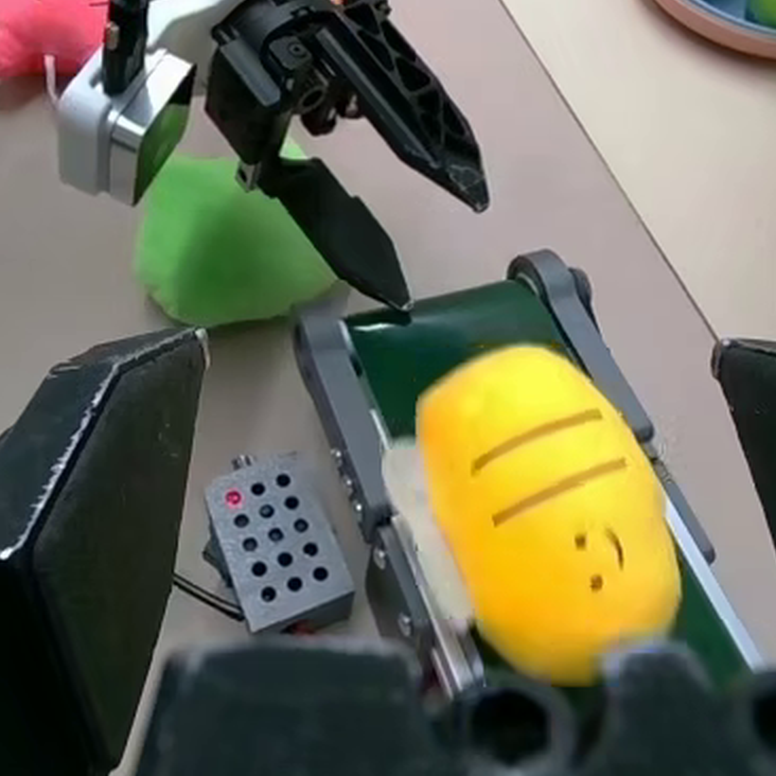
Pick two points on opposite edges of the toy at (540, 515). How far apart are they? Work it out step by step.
True size ≈ 6.9 cm
Edge pixels: (450, 552), (654, 470)
Size in the image = √((654 − 450)² + (552 − 470)²) = 220 px
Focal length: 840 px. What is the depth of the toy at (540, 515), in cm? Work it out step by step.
Distance = focal length × true size / size in the image = 840 × 6.9 / 220 = 26.3 cm
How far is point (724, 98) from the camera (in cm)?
52.5
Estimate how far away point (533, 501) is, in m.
0.244
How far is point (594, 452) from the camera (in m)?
0.251
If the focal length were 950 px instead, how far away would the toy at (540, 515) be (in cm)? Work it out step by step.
Distance = focal length × true size / size in the image = 950 × 6.9 / 220 = 29.8 cm
